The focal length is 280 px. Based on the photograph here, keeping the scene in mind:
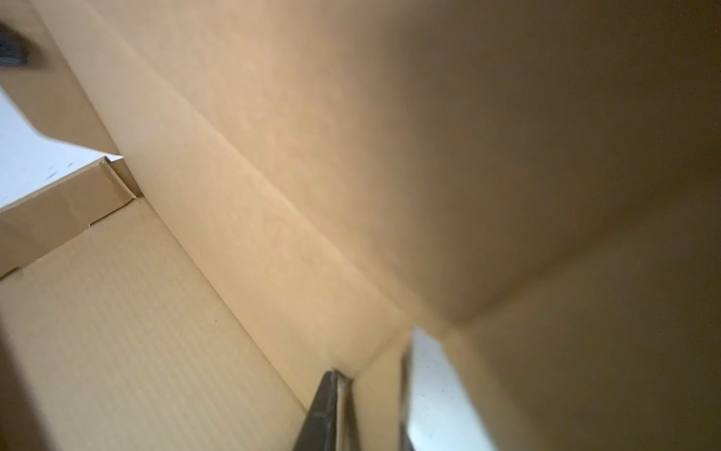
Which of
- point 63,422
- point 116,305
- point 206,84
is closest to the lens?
point 206,84

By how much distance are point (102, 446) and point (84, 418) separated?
0.02 m

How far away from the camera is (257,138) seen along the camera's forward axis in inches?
2.45

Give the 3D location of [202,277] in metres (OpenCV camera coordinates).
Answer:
(-0.140, 0.042, 0.238)

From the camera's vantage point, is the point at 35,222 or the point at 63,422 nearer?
the point at 63,422

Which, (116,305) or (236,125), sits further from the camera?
(116,305)

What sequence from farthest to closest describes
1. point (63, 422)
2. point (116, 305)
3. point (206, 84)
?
point (116, 305), point (63, 422), point (206, 84)

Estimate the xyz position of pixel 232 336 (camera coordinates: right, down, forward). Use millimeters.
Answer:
(-103, 83, 218)

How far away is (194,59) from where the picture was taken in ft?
0.21

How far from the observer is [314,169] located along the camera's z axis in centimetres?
5.6

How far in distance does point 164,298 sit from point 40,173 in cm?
21.6

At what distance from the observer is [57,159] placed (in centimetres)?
29.2

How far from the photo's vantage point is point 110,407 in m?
0.19

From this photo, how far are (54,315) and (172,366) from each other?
107mm

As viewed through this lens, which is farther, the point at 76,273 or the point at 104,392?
the point at 76,273

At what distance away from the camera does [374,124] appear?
4.6cm

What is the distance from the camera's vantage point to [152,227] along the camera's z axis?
0.834ft

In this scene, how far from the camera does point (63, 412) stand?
18.3 centimetres

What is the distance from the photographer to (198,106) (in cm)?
7.3

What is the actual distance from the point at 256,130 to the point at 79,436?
0.836 feet

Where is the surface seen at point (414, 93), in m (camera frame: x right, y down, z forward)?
(0.008, -0.018, 0.042)

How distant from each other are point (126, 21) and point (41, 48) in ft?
0.61
